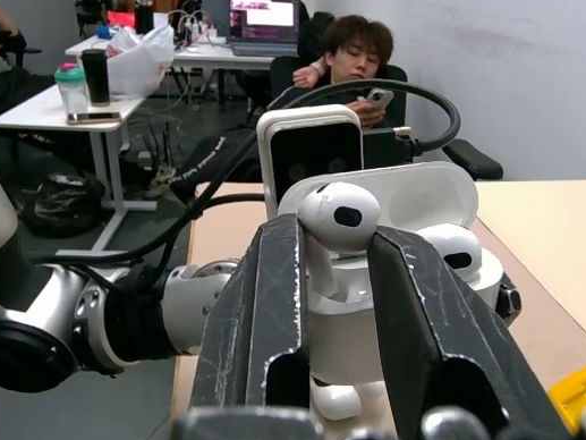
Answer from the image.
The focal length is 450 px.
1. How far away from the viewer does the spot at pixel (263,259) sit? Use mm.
Somewhere near 76 millimetres.
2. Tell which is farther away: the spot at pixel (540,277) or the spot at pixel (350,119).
The spot at pixel (540,277).
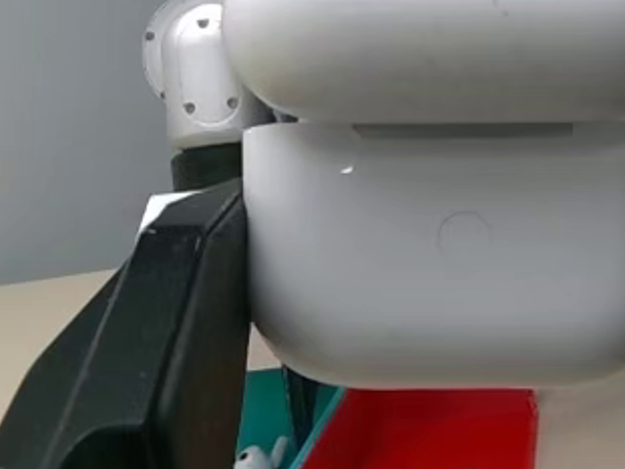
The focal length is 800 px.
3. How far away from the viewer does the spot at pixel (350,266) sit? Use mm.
Somewhere near 89 millimetres.
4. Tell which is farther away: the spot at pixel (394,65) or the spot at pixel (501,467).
The spot at pixel (501,467).
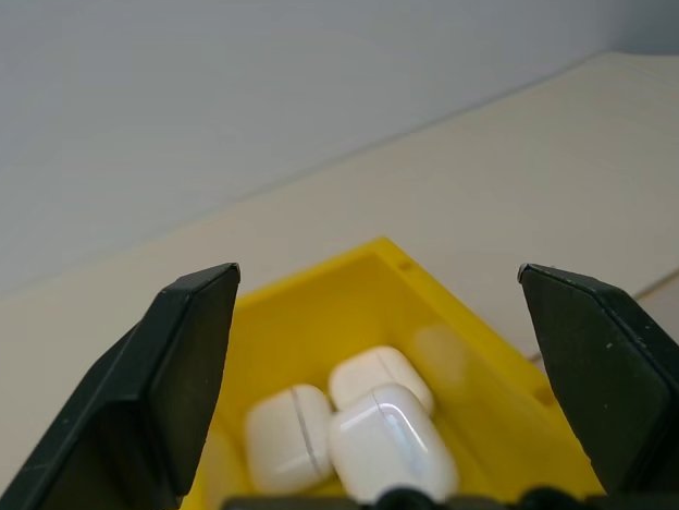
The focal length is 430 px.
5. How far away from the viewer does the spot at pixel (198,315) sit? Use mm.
Somewhere near 74 millimetres.
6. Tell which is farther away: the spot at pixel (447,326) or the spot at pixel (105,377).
The spot at pixel (447,326).
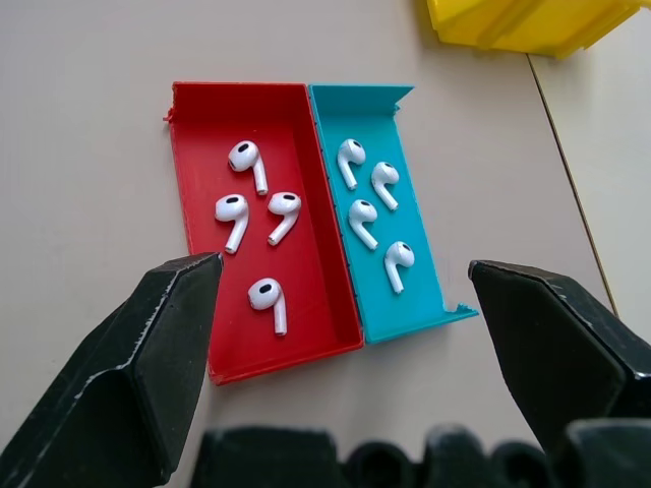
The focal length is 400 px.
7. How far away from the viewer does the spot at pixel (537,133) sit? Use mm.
Somewhere near 321 millimetres.
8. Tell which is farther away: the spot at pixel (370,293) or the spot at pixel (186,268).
The spot at pixel (370,293).
